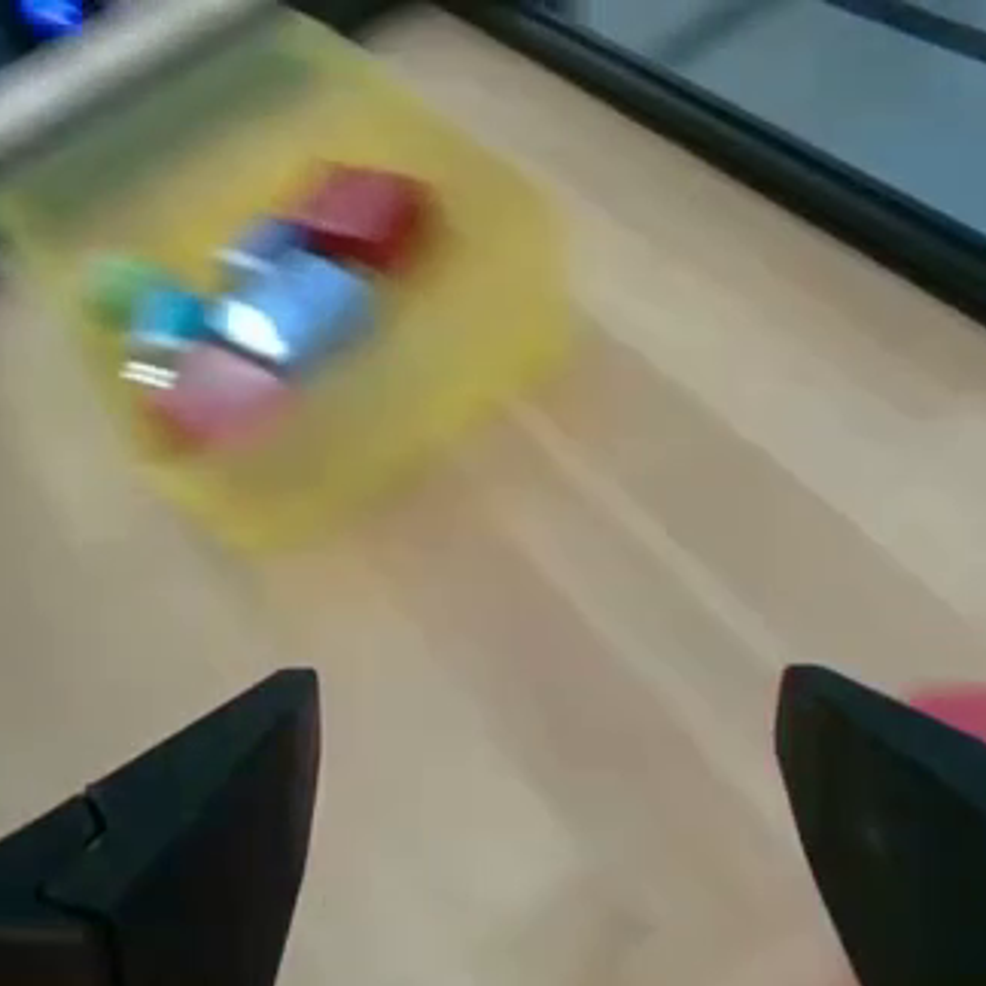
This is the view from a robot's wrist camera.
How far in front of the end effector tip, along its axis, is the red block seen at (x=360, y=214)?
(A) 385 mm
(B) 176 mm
(A)
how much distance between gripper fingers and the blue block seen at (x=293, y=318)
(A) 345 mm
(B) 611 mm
(A)
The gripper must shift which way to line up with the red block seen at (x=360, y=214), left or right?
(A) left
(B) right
(A)
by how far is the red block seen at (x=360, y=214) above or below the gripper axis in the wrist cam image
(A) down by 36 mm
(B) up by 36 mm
(B)
